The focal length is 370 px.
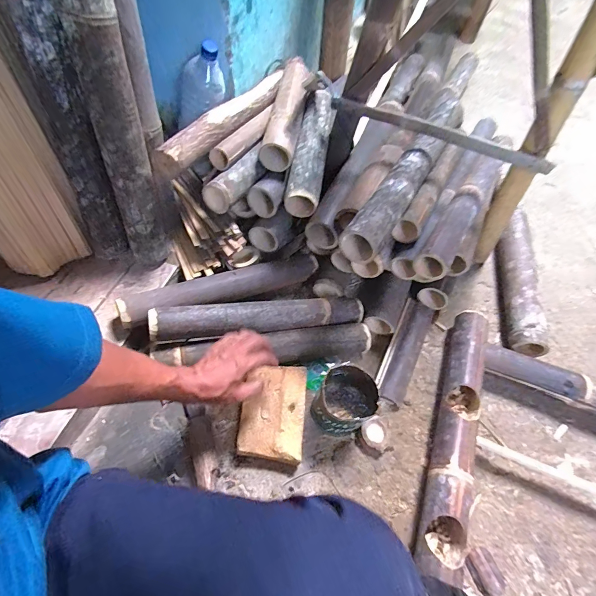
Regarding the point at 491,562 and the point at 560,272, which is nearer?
the point at 491,562

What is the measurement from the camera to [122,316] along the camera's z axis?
674 mm

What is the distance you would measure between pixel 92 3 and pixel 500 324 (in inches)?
37.20

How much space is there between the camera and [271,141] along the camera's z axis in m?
0.73

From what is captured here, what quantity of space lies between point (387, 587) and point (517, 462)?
607 mm

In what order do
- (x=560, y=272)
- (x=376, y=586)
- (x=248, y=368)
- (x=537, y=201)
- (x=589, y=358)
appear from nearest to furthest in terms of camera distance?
(x=376, y=586) < (x=248, y=368) < (x=589, y=358) < (x=560, y=272) < (x=537, y=201)

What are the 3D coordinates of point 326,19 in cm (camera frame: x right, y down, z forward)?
(8.4, -83.2, 109.3)

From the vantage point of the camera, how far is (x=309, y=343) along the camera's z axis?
0.73m

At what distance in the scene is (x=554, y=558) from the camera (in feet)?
1.98

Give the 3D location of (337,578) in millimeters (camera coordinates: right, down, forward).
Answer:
(21, 152, 198)

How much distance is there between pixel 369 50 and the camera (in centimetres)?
66.7

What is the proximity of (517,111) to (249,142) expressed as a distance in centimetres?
113.6

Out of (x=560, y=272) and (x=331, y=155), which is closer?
(x=331, y=155)

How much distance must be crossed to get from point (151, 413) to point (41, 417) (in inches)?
6.81

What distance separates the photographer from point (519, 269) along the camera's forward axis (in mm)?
844

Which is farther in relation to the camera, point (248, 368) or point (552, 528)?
point (552, 528)

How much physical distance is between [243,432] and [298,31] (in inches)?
43.28

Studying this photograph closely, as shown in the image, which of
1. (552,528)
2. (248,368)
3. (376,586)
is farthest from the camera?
(552,528)

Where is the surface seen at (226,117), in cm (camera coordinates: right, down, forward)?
(-14.8, -37.1, 75.4)

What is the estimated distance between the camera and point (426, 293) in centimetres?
83.3

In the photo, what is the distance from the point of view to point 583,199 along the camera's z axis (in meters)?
1.10

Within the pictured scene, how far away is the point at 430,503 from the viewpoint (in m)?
0.58

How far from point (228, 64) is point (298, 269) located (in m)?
0.45
